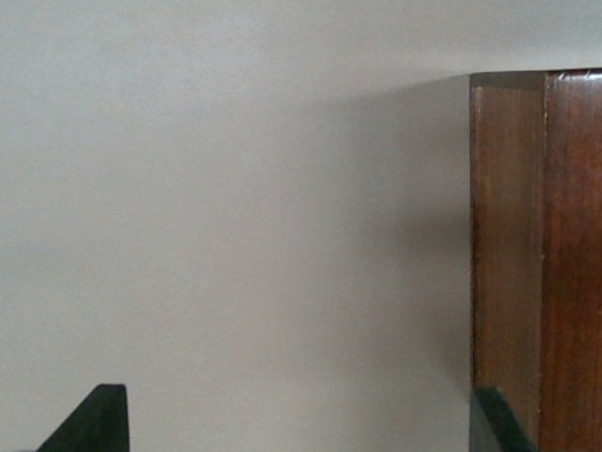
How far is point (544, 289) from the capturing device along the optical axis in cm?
36.1

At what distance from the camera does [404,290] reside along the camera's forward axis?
594mm

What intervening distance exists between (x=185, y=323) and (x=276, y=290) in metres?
0.10

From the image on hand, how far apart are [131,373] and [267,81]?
34.1cm

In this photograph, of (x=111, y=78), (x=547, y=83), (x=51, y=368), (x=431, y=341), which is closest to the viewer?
(x=547, y=83)

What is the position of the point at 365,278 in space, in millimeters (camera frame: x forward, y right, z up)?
(594, 66, -53)

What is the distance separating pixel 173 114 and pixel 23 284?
24.2 cm

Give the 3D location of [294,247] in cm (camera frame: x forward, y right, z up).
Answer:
(59.1, -0.5, -2.1)

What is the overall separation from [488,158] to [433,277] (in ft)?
0.50

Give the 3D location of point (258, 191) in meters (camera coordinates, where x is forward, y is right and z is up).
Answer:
(0.580, -0.041, 0.035)

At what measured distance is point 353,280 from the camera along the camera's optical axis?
59.5 cm

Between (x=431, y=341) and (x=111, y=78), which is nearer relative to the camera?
(x=111, y=78)

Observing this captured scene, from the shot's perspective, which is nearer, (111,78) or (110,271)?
(111,78)

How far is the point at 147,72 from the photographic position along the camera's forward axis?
1.836ft

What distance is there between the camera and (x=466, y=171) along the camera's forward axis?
559 millimetres

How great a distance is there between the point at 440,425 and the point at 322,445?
0.13 m

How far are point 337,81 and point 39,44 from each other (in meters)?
0.29

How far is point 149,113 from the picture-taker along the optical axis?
56.9cm

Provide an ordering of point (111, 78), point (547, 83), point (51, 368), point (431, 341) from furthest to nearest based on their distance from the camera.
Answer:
point (51, 368), point (431, 341), point (111, 78), point (547, 83)

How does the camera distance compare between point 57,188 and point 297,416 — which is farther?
point 297,416

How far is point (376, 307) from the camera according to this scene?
0.60 m

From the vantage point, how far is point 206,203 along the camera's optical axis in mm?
587

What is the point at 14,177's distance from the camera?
23.43 inches
